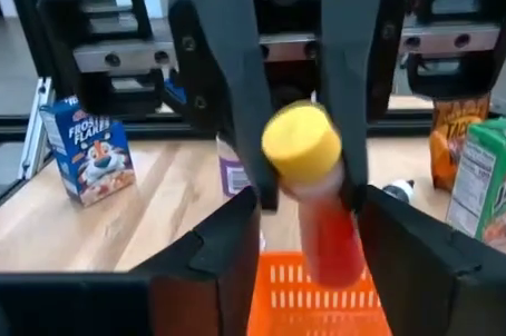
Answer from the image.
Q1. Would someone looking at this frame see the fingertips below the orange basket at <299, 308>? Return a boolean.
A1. False

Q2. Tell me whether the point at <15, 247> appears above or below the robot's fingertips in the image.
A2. Below

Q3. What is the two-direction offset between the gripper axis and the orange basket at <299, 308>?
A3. Right by 9 mm, down by 175 mm

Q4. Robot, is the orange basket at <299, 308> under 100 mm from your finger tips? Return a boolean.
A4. False

